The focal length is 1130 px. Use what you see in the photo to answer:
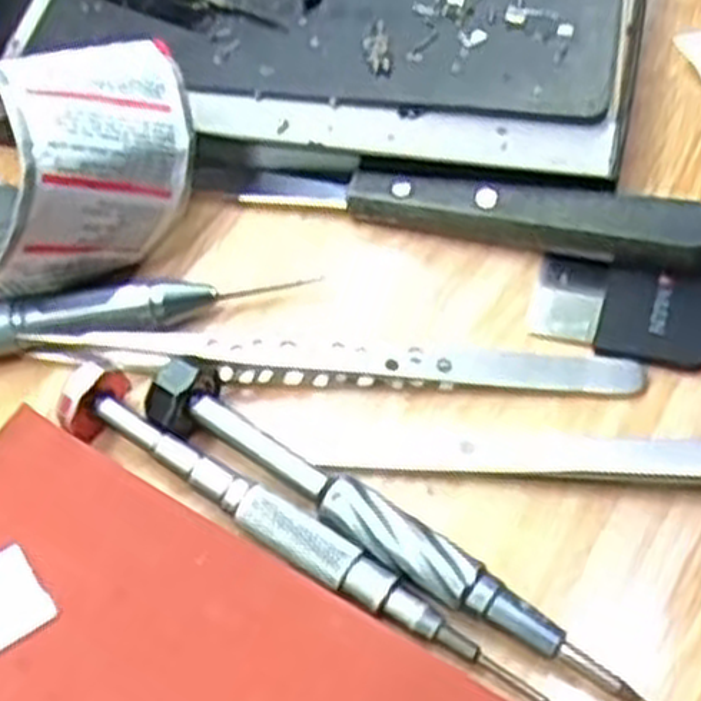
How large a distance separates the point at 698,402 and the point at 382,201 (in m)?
0.085

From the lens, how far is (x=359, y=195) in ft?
0.885

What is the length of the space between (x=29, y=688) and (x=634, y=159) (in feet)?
0.610

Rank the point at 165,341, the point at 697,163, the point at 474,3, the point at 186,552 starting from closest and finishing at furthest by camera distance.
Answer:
the point at 186,552 → the point at 165,341 → the point at 697,163 → the point at 474,3

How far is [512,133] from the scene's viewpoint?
286mm

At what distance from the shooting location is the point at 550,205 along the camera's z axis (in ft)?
0.857

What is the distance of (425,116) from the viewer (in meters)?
0.290

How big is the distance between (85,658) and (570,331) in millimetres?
125

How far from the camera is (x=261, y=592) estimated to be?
0.219 metres

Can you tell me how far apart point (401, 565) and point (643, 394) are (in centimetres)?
6.8

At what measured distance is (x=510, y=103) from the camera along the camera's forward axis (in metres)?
0.288

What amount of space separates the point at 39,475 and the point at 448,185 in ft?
0.373

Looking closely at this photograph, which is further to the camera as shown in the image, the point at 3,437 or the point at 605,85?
the point at 605,85

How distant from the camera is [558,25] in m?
0.300

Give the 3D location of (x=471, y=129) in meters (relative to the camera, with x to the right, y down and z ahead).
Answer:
(0.031, -0.056, 0.289)

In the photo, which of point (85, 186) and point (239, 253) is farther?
point (239, 253)

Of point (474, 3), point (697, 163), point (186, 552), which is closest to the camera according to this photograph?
point (186, 552)

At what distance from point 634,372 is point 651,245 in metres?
0.029

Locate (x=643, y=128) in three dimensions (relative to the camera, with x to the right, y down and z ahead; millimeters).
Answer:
(73, -56, 286)

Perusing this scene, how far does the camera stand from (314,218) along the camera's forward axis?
27.8 centimetres

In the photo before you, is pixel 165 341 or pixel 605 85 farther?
pixel 605 85

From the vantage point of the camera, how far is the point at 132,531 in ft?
0.744

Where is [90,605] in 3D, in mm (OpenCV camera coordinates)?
(-51, 50, 219)
